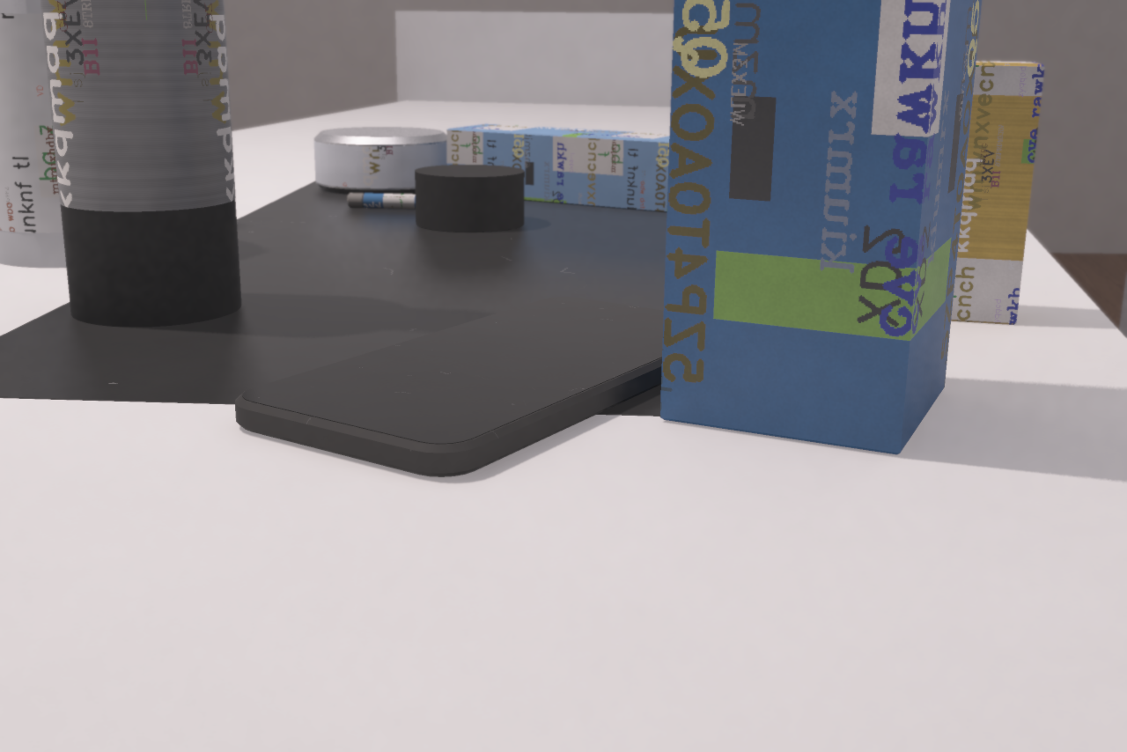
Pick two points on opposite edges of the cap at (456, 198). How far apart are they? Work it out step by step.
Actual size: about 5.5 cm
Edge pixels: (416, 198), (524, 198)
Size in the image = 524 - 416 = 108 px
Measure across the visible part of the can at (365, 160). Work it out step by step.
Actual size: about 8.1 cm
Edge pixels: (314, 160), (446, 160)
Size in the image = 446 - 314 = 132 px
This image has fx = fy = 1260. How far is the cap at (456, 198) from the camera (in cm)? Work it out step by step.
Depth = focal length * actual size / size in the image = 1260 * 5.5 / 108 = 64.2 cm
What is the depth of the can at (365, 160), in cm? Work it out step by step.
Depth = focal length * actual size / size in the image = 1260 * 8.1 / 132 = 77.3 cm
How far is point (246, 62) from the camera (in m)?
3.966
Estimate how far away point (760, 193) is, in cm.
31.4
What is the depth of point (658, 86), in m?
1.596
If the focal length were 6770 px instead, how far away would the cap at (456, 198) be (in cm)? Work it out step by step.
Depth = focal length * actual size / size in the image = 6770 * 5.5 / 108 = 344.8 cm
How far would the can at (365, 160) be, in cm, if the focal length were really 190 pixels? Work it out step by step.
Depth = focal length * actual size / size in the image = 190 * 8.1 / 132 = 11.7 cm
